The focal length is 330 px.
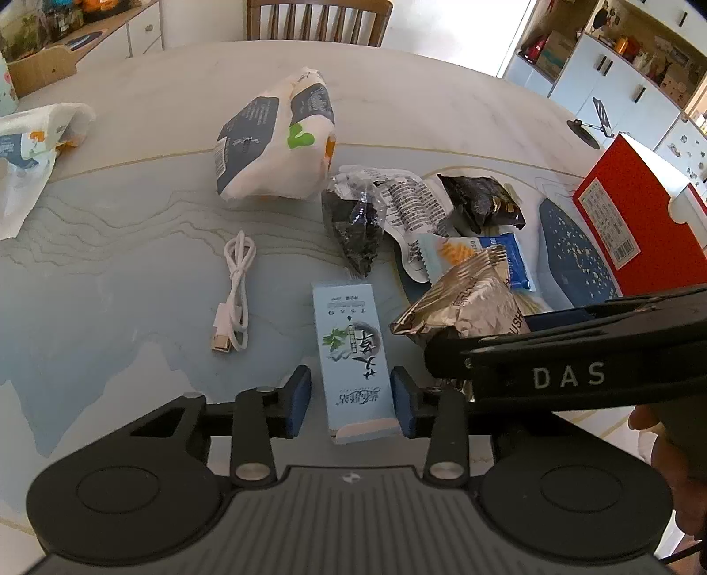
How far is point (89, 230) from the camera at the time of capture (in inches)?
7.38

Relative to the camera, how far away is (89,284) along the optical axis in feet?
0.554

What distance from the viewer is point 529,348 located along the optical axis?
8.0cm

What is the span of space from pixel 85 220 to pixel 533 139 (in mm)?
521

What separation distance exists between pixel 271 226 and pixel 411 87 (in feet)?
1.000

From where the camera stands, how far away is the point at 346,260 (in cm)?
21.1

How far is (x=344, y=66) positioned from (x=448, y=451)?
459mm

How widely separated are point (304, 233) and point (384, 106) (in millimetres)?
211

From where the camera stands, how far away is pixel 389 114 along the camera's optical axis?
317 millimetres

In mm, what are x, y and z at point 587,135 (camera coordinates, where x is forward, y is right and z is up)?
(469, 461, 312)

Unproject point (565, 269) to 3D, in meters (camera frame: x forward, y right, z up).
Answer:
(0.254, 0.193, 0.023)

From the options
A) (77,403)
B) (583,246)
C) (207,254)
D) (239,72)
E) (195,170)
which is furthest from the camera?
(239,72)

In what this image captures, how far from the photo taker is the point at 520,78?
7.155 feet

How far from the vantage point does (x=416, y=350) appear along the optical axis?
0.191 metres

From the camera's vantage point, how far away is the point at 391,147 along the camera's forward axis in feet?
0.937

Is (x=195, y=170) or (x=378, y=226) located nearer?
(x=378, y=226)

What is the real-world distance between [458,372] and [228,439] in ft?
0.378

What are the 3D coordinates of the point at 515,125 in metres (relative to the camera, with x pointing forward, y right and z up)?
(0.384, 0.232, 0.239)

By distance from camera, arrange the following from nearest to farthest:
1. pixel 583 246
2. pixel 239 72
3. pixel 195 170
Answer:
pixel 195 170, pixel 583 246, pixel 239 72

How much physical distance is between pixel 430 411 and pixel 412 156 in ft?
0.828

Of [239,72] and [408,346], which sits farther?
[239,72]

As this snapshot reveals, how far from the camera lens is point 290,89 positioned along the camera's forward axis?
20.8 cm

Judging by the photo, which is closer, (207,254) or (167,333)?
(167,333)
